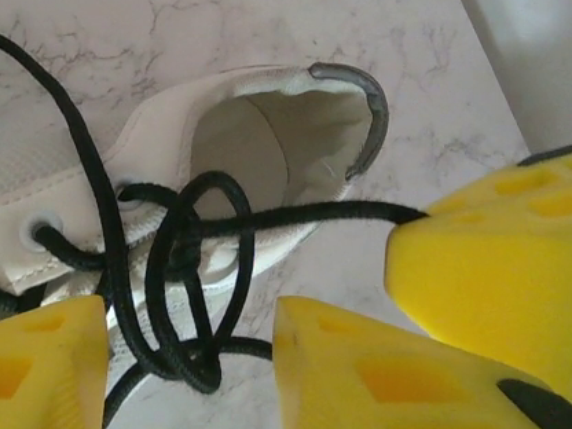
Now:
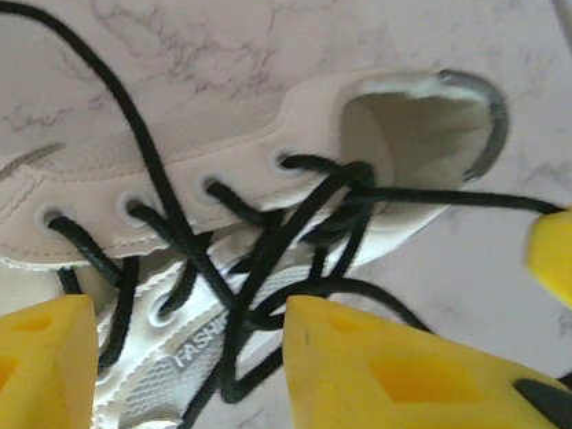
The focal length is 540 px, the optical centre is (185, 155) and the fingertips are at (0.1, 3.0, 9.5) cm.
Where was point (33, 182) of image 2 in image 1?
out of view
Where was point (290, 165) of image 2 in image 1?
[127, 197]
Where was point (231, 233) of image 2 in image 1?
[66, 282]
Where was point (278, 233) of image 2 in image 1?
[121, 275]
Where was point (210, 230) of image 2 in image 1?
[41, 283]
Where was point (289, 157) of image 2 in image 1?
[127, 187]
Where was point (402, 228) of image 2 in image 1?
[278, 242]
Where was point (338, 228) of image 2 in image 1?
[180, 265]
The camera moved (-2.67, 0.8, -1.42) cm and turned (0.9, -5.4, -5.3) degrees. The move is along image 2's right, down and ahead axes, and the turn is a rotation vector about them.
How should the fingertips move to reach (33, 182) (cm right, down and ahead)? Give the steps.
Match in image 1: out of view, so can't triangulate
Depth by eye ~ 12.3 cm
Right of the camera = (x - centre x) * depth / focal length = (33 - 185) * 12.3 / 540 = -3.5 cm
Down from the camera = (y - centre y) * depth / focal length = (182 - 155) * 12.3 / 540 = 0.6 cm
From the fingertips = (right, down, depth) - fingertips = (-3.5, 0.6, 12.3) - (0.1, 3.0, 9.5) = (-3.6, -2.4, 2.8) cm
Between the fingers? no
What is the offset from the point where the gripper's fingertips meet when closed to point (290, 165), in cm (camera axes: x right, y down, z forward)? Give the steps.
Match in image 1: (127, 197)
Lens distortion: small
With the camera's turn undone = (127, 197) rotated by (-0.9, 5.4, 5.3) degrees = (174, 202)
Disparity in x = 174 - 290 = -116 px
Pixels from centre = 174 - 185 = -11 px
Depth = (focal length * move right - pixels from centre * move ahead) / disparity = (540 * (-2.67) - (-11) * (-1.42)) / (-116) = (-1441.8 - 15.62) / (-116) = -1457.42 / (-116) = 12.6 cm
Right of the camera = (x - centre x) * depth / focal length = (290 - 185) * 12.6 / 540 = 2.5 cm
Down from the camera = (y - centre y) * depth / focal length = (165 - 155) * 12.6 / 540 = 0.2 cm
From the fingertips = (right, down, depth) - fingertips = (2.5, 0.2, 12.6) - (0.1, 3.0, 9.5) = (2.4, -2.8, 3.1) cm
Between the fingers? no
